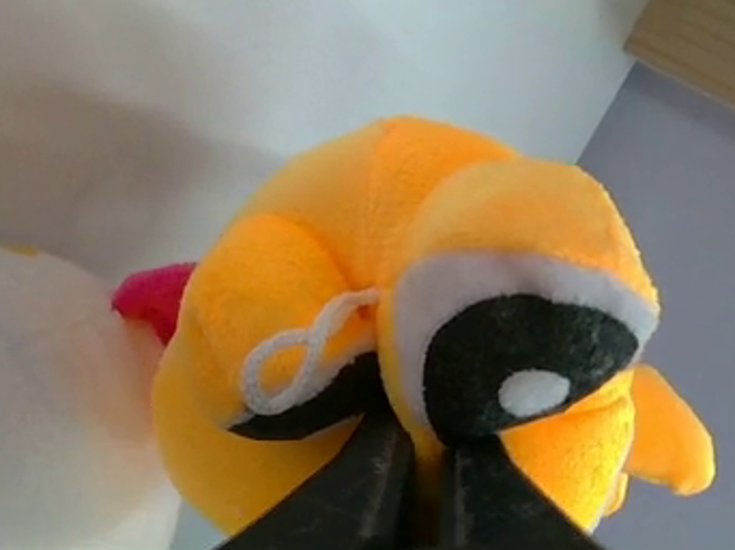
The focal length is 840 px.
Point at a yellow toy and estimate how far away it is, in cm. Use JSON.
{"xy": [422, 269], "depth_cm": 10.4}
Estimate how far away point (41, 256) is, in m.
0.173
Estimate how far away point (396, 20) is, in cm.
32.8
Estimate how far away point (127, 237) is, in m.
0.254
